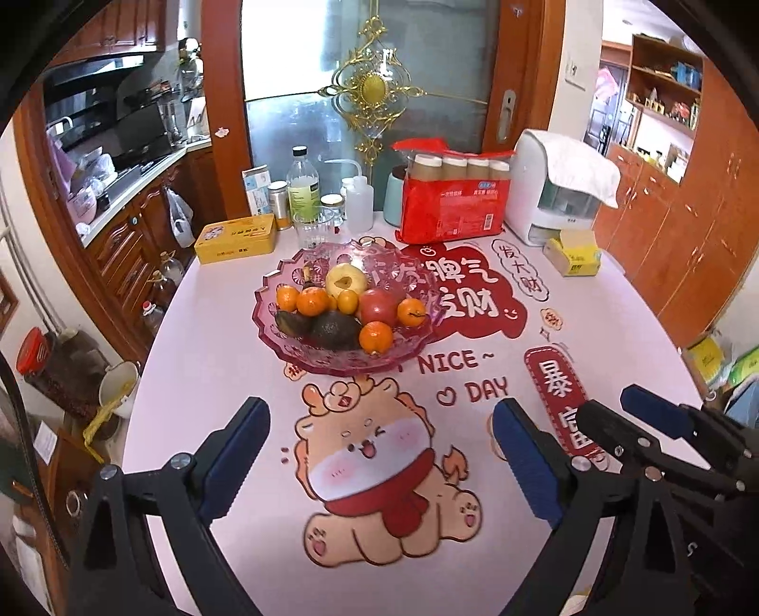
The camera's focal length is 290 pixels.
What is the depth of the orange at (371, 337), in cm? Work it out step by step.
Physical size ≈ 4.4 cm
Endpoints: (359, 337), (392, 337)
Size in pixels = 392 − 359 = 33 px
Distance from the camera = focal length × physical size / size in pixels = 290 × 4.4 / 33 = 38.7 cm
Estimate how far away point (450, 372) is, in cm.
41.2
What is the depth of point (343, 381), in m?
0.397
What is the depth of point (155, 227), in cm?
126.5
